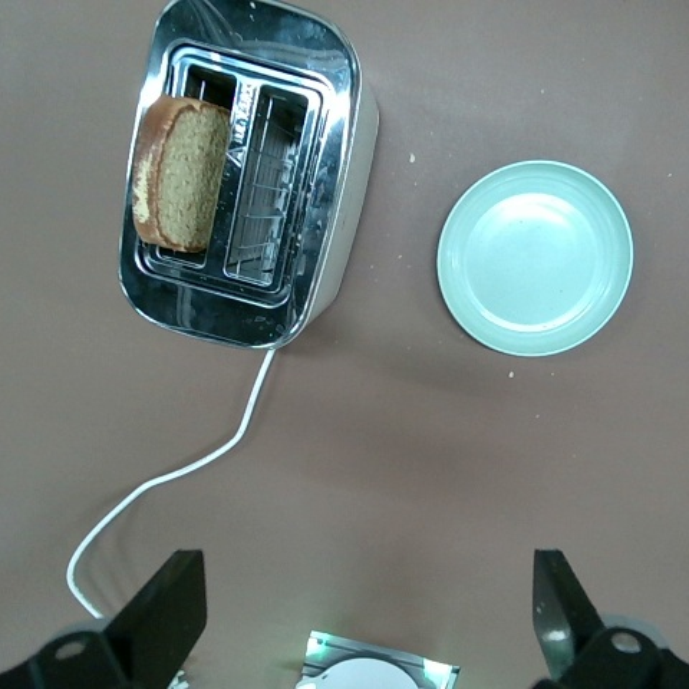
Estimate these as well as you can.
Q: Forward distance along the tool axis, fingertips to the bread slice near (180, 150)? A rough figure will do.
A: 9 in
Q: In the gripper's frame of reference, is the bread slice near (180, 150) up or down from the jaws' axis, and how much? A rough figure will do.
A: Up 7 in
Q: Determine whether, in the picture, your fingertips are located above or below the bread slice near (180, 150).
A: Below
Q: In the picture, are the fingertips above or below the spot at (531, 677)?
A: Above
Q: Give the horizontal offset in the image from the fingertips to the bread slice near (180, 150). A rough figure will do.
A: Left 6 in
